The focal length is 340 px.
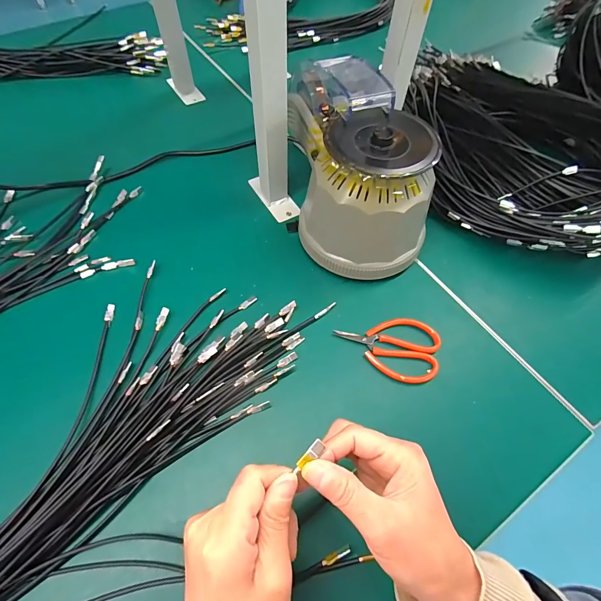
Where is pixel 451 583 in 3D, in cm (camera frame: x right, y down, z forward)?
(8.6, 16.1, 19.6)

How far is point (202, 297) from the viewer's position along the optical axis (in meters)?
0.422

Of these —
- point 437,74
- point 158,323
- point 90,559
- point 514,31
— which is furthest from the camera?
point 514,31

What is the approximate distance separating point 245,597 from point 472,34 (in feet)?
5.170

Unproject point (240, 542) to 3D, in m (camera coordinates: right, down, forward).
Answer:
(-0.032, 0.129, 0.183)

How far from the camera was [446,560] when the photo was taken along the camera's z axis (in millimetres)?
196

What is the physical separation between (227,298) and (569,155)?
593mm

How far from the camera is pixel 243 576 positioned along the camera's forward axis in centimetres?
18.1

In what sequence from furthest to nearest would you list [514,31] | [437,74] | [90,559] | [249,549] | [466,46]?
[466,46], [514,31], [437,74], [90,559], [249,549]

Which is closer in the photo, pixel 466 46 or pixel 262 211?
pixel 262 211

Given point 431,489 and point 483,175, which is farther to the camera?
point 483,175

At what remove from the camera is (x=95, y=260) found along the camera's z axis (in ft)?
1.407

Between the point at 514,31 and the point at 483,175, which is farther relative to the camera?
the point at 514,31

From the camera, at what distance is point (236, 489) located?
20.3cm

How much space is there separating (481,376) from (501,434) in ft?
0.193

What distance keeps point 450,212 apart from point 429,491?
37.2 cm

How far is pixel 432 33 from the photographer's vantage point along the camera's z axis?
1236 mm

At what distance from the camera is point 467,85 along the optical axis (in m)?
0.602

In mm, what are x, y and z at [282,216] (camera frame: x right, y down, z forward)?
(-25, -120, 488)

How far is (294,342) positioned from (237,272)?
0.413ft

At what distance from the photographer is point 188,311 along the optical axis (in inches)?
16.15

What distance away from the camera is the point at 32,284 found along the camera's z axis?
0.416 m

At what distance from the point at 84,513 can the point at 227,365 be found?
171 mm
